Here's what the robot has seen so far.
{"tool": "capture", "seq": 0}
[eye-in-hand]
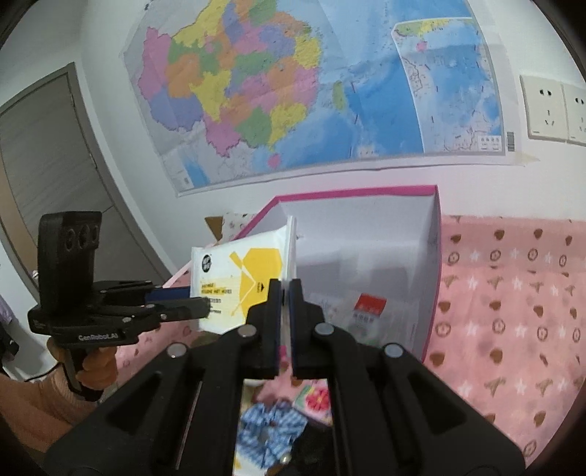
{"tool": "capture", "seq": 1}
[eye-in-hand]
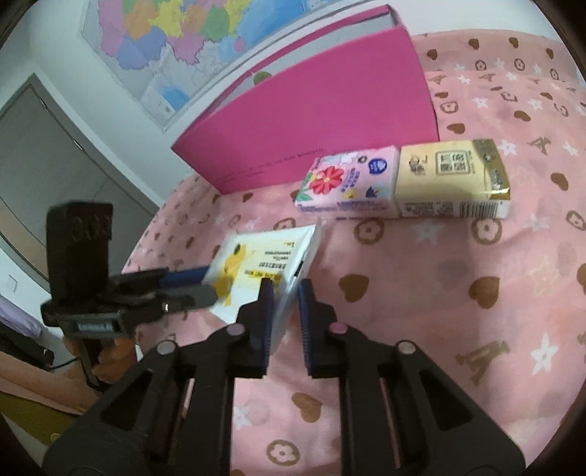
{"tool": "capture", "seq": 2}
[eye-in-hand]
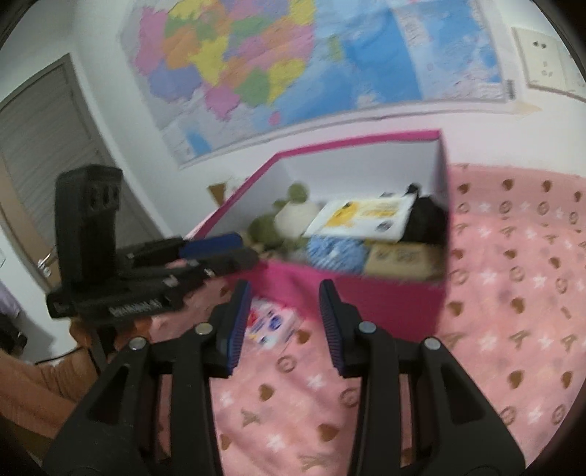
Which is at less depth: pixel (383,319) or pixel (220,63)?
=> pixel (383,319)
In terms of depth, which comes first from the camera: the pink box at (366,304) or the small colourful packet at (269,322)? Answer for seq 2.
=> pink box
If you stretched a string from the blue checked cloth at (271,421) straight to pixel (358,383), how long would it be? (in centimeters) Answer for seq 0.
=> 19.8
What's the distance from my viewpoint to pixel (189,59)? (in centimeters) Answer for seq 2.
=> 39.0
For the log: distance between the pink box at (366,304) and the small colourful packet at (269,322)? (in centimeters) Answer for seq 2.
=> 12.2
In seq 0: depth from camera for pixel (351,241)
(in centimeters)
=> 40.0
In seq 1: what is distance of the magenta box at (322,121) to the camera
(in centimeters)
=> 15.3
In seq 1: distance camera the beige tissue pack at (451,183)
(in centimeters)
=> 9.8
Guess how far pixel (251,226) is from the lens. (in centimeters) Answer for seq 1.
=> 22.8
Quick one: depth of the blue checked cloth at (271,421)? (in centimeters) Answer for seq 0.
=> 17.0
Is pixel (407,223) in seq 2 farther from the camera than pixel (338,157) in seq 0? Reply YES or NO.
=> NO
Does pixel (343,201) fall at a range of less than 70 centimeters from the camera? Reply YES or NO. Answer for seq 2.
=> YES
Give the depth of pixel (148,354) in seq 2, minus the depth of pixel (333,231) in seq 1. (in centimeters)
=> -10.1
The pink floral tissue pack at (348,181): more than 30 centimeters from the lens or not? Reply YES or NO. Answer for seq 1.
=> NO
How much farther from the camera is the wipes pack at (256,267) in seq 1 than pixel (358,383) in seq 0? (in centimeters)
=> 10.4
